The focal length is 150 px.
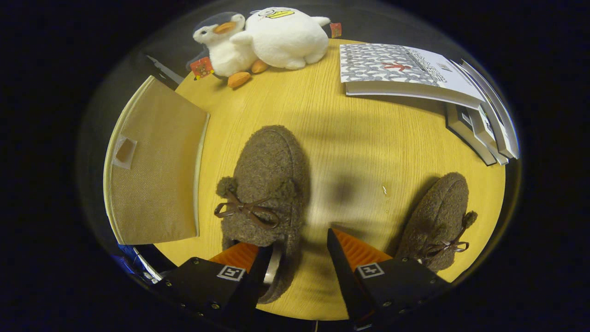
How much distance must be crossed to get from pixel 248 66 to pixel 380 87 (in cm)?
25.1

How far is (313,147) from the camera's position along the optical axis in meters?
0.197

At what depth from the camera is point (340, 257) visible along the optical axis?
9.1 cm

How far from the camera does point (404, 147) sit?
168 millimetres

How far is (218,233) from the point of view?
0.208 meters

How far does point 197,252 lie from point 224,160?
0.225 metres

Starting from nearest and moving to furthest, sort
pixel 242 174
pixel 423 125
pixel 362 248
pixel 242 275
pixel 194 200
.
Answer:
pixel 242 275
pixel 362 248
pixel 242 174
pixel 423 125
pixel 194 200

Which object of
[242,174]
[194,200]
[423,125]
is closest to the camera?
[242,174]

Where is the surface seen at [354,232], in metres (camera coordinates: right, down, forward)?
(0.070, 0.087, 0.168)

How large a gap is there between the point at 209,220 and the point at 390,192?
281 mm

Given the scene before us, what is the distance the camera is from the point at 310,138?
20.0 centimetres

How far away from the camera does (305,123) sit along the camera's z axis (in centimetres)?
20.5

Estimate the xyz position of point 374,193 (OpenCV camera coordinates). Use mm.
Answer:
(94, 30, 170)

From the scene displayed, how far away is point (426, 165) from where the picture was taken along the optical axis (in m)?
0.157

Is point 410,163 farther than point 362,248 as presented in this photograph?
Yes

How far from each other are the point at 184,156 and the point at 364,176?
0.276 metres

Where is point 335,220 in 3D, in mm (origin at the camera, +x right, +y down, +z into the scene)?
(45, 69, 176)

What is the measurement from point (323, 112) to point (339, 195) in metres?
0.134

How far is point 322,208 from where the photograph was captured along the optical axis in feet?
0.597

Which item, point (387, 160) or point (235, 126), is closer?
point (387, 160)

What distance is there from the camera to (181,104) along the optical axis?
173 millimetres

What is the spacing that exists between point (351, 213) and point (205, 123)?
310 mm
